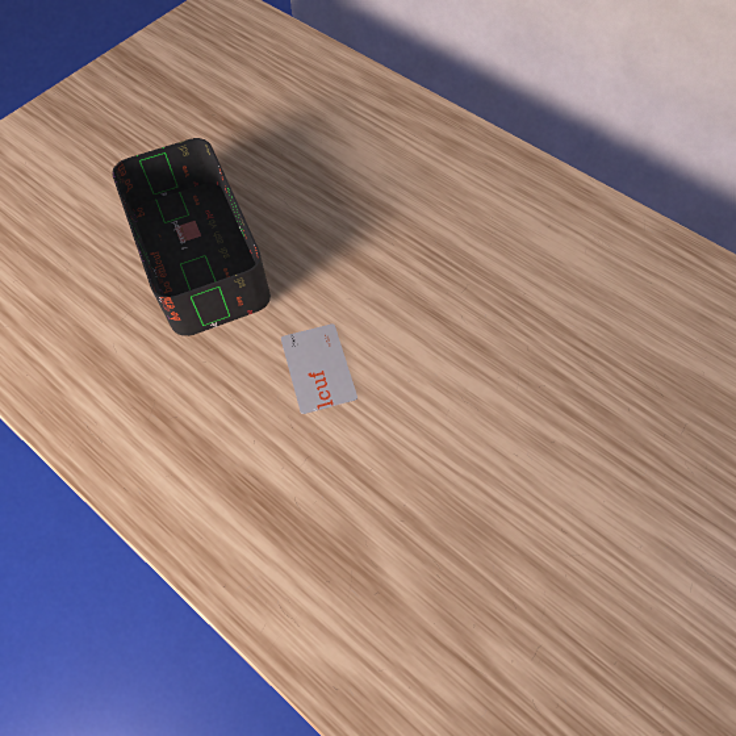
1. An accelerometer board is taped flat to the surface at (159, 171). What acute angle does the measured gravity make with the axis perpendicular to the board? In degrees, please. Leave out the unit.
90
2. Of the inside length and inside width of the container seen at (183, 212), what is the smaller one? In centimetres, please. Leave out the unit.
10
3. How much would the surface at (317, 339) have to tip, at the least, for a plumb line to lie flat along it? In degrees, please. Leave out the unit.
90
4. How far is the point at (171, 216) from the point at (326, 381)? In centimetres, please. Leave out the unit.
27
